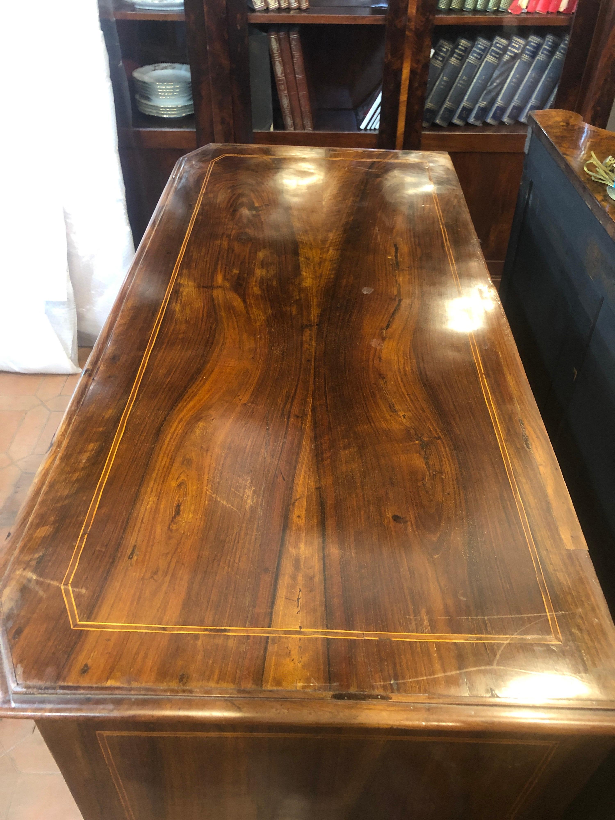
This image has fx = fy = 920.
From the viewpoint of this photo, the book at (301, 78) is 269 cm away.
From the viewpoint of this photo, the blue leather-bound book at (531, 80) is 271 cm away.
From the viewpoint of this photo, pixel (407, 30) is 256 cm away.
From the viewpoint of this photo, the white plate at (163, 73) is 270 cm away.
From the viewpoint of this photo, pixel (467, 532) is 148 cm away.
